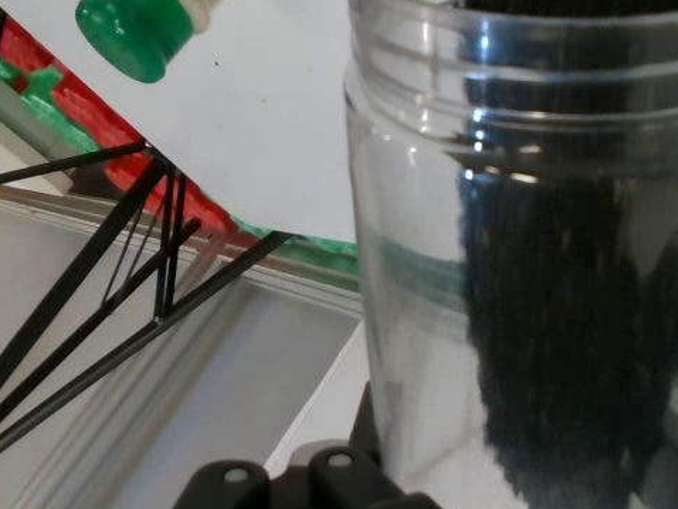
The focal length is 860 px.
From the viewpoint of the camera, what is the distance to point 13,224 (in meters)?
1.96

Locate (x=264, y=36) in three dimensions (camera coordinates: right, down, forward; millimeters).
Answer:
(-40, -117, 464)

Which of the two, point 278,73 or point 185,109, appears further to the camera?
point 185,109

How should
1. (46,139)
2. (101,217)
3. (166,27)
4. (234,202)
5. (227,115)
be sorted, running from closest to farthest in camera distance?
(166,27) → (227,115) → (234,202) → (46,139) → (101,217)

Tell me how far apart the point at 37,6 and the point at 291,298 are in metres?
0.52

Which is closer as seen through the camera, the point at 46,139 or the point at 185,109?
the point at 185,109

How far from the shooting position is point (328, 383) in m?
0.92

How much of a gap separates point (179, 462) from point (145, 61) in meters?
0.80

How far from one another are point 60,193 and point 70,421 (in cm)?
34.3

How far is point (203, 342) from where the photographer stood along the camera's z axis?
3.735ft

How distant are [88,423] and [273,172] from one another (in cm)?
58.8

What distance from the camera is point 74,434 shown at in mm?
1090

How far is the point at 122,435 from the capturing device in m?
1.09

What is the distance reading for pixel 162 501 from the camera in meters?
1.00

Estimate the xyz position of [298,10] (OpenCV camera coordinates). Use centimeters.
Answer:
(-2.0, -11.8, 41.9)

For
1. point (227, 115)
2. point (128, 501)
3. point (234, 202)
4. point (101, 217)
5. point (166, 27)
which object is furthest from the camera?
point (101, 217)

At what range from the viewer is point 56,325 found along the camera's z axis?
134.7 cm

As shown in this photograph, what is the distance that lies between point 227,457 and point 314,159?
1.667ft

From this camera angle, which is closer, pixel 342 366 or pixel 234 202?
pixel 234 202

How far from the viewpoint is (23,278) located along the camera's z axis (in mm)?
1744

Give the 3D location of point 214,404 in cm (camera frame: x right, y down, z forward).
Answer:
(-15.2, 18.4, 104.9)

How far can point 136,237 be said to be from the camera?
134.4 centimetres

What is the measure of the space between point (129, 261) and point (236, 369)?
35.1 centimetres
